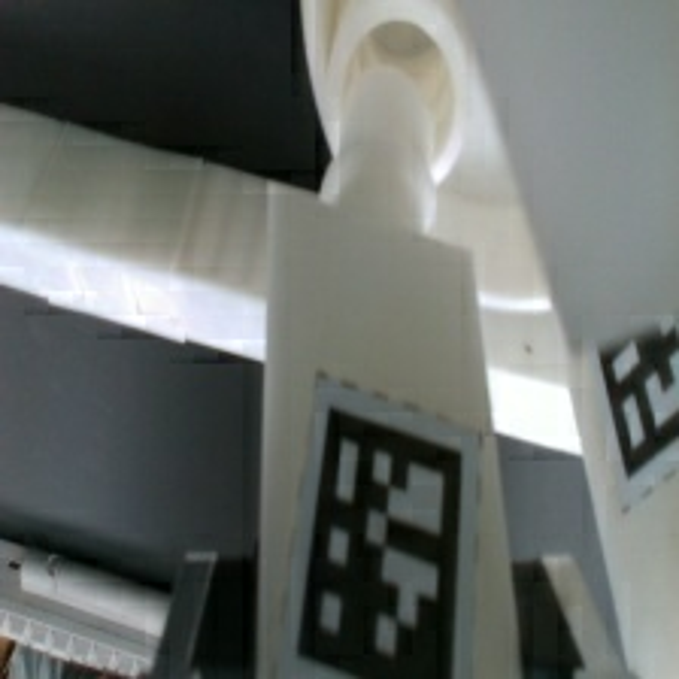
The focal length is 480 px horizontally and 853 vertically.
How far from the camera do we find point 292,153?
0.536 feet

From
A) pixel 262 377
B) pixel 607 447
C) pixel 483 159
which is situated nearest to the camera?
pixel 607 447

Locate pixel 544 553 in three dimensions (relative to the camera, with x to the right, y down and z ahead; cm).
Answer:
(11.2, 6.9, 27.0)

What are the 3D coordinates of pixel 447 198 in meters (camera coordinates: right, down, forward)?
(0.031, -0.023, 0.144)

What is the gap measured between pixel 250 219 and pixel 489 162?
78 millimetres

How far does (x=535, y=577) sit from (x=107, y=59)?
0.503ft

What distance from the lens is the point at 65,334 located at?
0.246m

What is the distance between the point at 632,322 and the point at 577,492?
0.494ft

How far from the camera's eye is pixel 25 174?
0.535 ft

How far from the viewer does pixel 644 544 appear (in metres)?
0.093

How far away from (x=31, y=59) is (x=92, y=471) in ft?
0.658

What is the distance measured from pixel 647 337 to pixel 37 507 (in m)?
0.414

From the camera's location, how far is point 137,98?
16.4 centimetres

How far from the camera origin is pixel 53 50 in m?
0.160

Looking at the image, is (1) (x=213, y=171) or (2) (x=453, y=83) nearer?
(2) (x=453, y=83)

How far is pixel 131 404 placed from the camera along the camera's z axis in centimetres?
27.0

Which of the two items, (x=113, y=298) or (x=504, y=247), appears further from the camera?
(x=113, y=298)

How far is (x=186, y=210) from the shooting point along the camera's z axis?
0.530 ft

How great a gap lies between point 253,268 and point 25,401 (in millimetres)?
213

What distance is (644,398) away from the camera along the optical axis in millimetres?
97

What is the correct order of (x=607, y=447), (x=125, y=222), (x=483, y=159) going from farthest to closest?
(x=125, y=222), (x=483, y=159), (x=607, y=447)

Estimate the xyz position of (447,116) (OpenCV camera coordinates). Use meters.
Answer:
(0.024, -0.029, 0.114)

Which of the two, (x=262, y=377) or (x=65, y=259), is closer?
(x=65, y=259)
